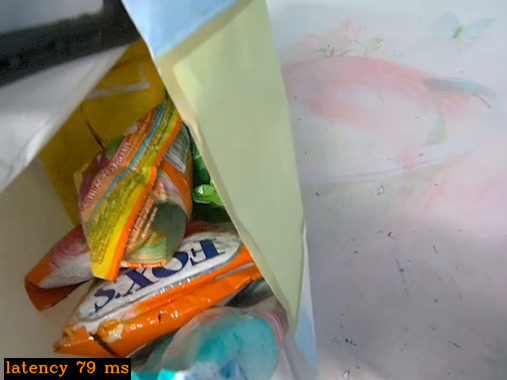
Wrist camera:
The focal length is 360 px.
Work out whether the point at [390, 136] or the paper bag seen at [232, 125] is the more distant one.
The point at [390, 136]

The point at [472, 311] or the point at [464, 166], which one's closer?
The point at [472, 311]

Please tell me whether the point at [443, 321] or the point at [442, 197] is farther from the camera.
The point at [442, 197]

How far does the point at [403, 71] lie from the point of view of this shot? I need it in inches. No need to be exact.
15 in

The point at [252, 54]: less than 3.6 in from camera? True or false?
False

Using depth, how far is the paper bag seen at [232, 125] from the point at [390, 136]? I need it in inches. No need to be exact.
10 in

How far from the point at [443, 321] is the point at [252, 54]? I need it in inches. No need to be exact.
9 in

